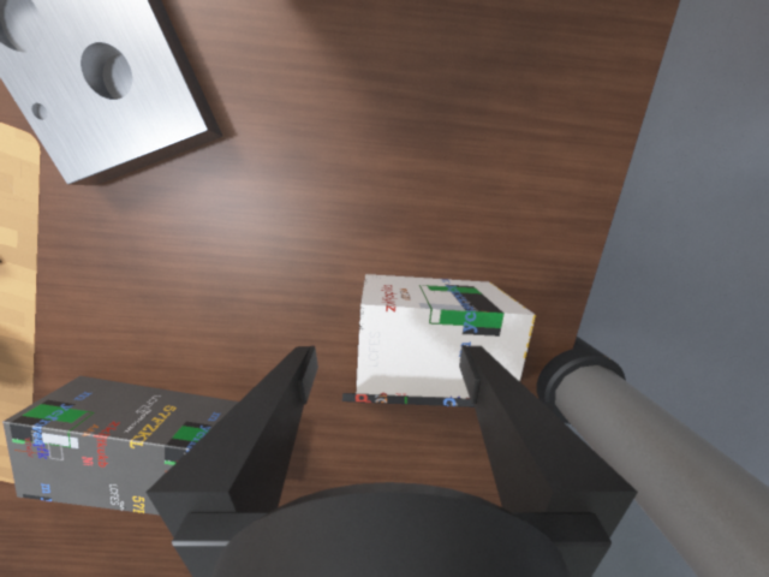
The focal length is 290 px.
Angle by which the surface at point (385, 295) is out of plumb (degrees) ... 0
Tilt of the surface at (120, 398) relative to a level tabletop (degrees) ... 90
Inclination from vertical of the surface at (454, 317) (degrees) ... 90
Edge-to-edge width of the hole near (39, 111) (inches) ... 0.5
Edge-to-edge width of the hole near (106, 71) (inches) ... 1.4
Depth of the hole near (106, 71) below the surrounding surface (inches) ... 0.7
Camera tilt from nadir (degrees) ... 17
